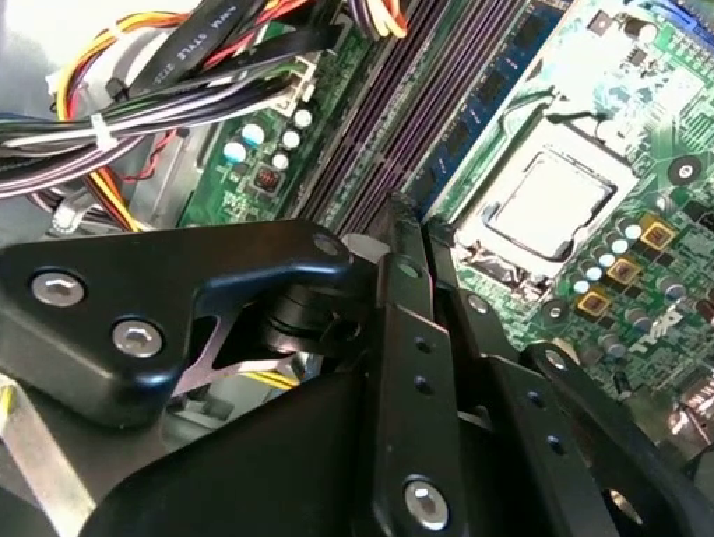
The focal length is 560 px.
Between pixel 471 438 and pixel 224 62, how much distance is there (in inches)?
4.19

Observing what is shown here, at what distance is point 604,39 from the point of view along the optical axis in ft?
0.587

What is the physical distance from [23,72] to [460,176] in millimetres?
169

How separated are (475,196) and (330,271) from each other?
4.43 inches

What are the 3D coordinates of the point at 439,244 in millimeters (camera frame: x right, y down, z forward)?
(23, -7, 152)

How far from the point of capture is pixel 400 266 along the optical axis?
12.1cm

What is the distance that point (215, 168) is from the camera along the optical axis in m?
0.208

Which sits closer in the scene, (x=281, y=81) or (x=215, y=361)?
(x=215, y=361)

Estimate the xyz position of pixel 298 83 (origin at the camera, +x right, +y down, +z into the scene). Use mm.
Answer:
(-18, -56, 169)

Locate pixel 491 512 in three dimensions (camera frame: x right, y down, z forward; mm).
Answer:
(18, 33, 75)

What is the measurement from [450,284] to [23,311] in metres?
0.091

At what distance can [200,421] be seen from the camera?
0.960 feet

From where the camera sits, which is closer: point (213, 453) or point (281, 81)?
point (213, 453)

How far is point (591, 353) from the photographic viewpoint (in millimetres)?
245

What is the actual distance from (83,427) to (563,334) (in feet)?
0.700

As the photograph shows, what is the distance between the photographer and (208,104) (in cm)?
14.1

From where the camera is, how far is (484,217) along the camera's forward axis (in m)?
0.210

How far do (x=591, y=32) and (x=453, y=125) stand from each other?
52mm

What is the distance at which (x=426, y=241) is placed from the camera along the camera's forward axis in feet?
0.500

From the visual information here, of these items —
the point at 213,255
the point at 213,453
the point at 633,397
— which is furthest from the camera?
the point at 633,397

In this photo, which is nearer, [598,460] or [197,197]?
[598,460]

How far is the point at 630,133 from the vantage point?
0.637 feet

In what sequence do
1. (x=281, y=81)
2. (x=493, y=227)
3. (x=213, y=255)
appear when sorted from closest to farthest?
(x=213, y=255), (x=281, y=81), (x=493, y=227)
